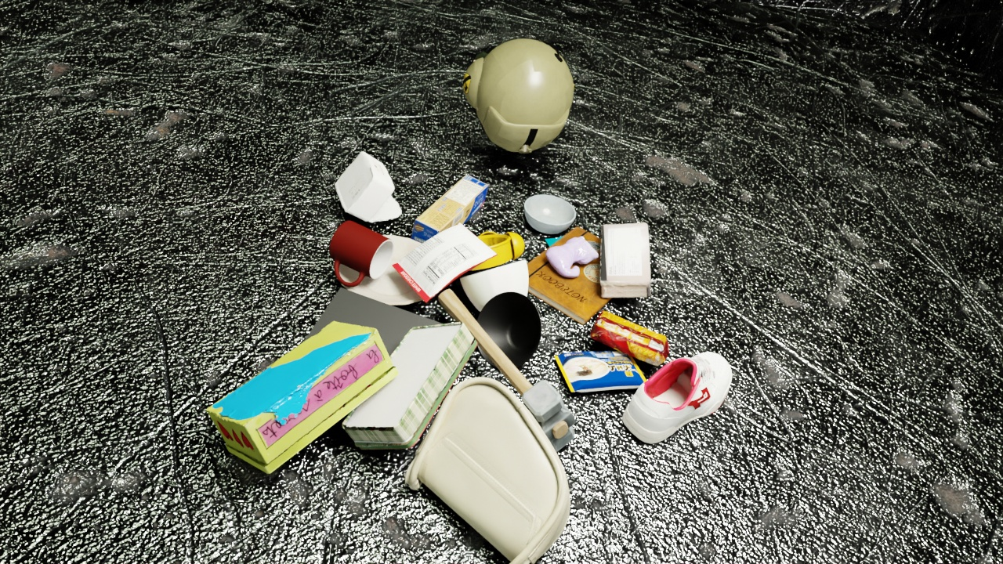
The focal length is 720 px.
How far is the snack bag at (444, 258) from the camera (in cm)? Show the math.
Opposite edges: (408, 284), (477, 237)
Actual size ≈ 14.2 cm
Size in pixels = √((477 - 408)² + (284 - 237)²) = 83 px
Depth = focal length × actual size / size in pixels = 720 × 14.2 / 83 = 123.2 cm
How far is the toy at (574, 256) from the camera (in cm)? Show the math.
Opposite edges: (550, 264), (596, 245)
Actual size ≈ 9.4 cm
Size in pixels = √((596 - 550)² + (264 - 245)²) = 50 px
Depth = focal length × actual size / size in pixels = 720 × 9.4 / 50 = 135.4 cm
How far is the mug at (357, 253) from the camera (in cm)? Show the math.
Opposite edges: (350, 220), (350, 287)
Actual size ≈ 11.2 cm
Size in pixels = 287 - 220 = 67 px
Depth = focal length × actual size / size in pixels = 720 × 11.2 / 67 = 120.4 cm
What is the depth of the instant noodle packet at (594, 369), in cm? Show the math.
Opposite edges: (562, 375), (641, 370)
Actual size ≈ 12.8 cm
Size in pixels = √((641 - 562)² + (375 - 370)²) = 79 px
Depth = focal length × actual size / size in pixels = 720 × 12.8 / 79 = 116.7 cm
